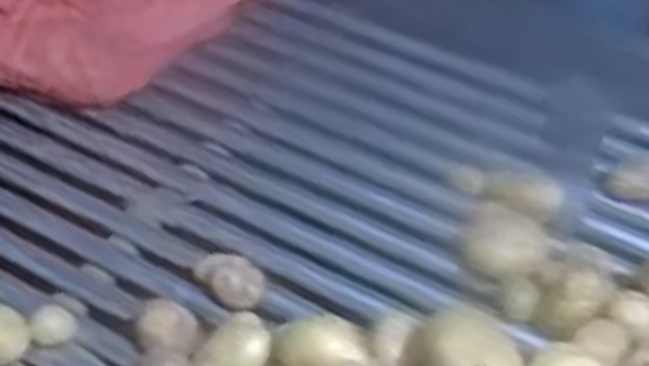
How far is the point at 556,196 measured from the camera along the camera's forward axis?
0.787 m

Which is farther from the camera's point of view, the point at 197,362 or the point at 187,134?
the point at 187,134

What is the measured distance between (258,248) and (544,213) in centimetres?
20.5

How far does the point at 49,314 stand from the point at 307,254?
0.643 ft

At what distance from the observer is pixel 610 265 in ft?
2.495

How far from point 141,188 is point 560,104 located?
33.0cm

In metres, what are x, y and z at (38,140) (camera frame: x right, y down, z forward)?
(-0.223, -0.033, 0.825)

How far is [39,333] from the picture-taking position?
2.227 ft

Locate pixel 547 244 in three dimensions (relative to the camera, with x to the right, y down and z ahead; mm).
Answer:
(148, 41, 737)

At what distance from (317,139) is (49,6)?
0.244 m

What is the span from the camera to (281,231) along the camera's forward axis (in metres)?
0.800

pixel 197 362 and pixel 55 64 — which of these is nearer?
pixel 197 362

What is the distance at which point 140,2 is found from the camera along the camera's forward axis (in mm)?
832

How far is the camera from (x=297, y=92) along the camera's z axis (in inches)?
35.55

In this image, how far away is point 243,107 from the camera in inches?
34.68

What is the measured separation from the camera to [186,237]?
30.92 inches

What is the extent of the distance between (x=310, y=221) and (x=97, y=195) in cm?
16.0

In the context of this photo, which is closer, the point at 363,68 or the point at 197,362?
the point at 197,362

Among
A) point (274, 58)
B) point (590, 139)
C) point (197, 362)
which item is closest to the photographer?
point (197, 362)

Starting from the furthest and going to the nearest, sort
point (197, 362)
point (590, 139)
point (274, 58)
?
1. point (274, 58)
2. point (590, 139)
3. point (197, 362)

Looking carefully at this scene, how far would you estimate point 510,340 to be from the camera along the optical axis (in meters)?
0.633

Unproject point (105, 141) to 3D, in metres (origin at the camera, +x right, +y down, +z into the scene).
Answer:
(-0.172, -0.032, 0.836)

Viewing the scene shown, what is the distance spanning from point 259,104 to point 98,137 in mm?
136
